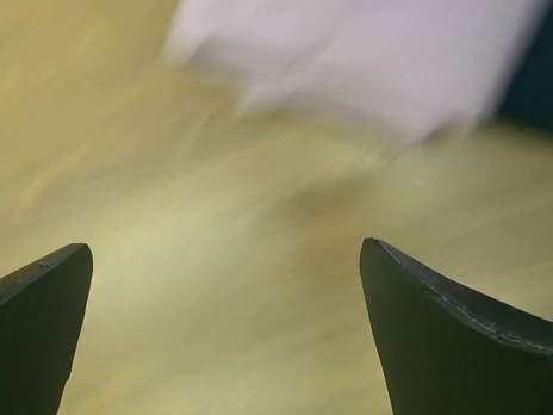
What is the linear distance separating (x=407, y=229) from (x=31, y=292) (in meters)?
0.234

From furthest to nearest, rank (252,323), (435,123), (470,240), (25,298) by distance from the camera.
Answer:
(252,323) > (470,240) > (435,123) > (25,298)

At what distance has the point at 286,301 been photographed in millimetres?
310

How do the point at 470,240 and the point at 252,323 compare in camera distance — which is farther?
the point at 252,323

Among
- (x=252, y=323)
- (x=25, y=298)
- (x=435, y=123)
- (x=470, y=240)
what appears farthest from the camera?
(x=252, y=323)

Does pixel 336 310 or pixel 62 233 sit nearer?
pixel 336 310

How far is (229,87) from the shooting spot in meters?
0.310

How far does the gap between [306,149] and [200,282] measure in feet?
0.374

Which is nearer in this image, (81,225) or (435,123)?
(435,123)

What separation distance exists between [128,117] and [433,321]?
277 mm

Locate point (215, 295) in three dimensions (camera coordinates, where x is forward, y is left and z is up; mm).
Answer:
(319, 42, -59)

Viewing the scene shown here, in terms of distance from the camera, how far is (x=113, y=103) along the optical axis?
0.325m

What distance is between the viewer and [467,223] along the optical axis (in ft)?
0.948

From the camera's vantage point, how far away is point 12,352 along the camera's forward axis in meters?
0.096

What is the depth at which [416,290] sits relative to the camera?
10.7 centimetres

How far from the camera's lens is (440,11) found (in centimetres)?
24.4

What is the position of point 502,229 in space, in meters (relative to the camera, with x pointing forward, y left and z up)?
(0.286, -0.132, -0.013)

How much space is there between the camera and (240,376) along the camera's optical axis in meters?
0.318

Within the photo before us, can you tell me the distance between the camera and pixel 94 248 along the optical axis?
0.333 metres

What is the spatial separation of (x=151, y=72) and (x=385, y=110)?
160 millimetres

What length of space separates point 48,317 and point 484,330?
0.097 meters

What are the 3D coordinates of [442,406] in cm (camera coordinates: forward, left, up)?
(9.5, -3.2, -3.8)
